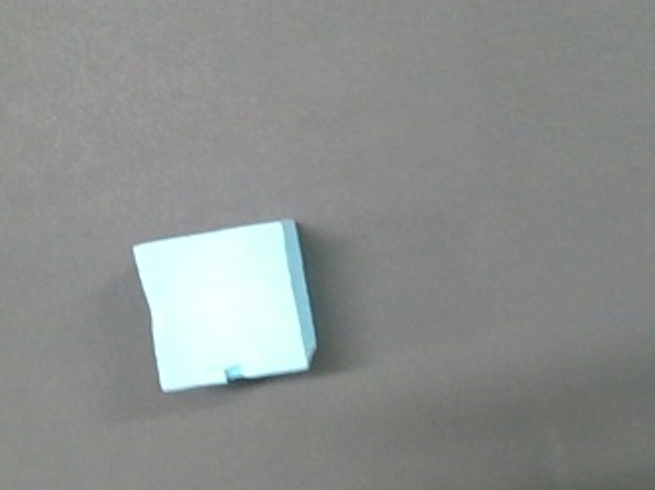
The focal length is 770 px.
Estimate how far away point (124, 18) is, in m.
0.343
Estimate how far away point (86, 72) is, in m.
0.348
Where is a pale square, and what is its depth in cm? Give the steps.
Location: (227, 303)
Edge pixels: (214, 232), (239, 379)
Span in pixels = √((239 - 214)² + (379 - 232)²) = 149 px
Real span ≈ 5.9 cm
Depth = focal length · real span / span in pixels = 770 · 5.9 / 149 = 30.5 cm
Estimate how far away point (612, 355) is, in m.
0.355
